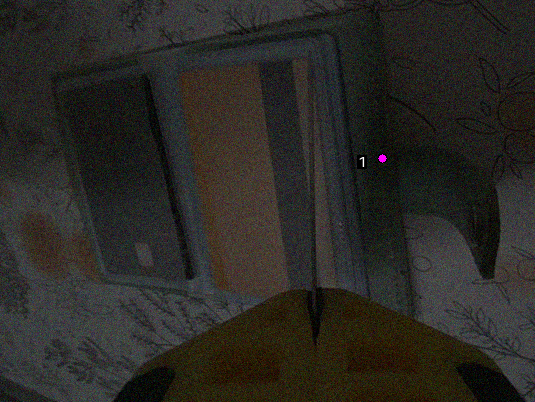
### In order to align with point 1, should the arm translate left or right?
right

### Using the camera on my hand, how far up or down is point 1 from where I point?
0.3 inches up

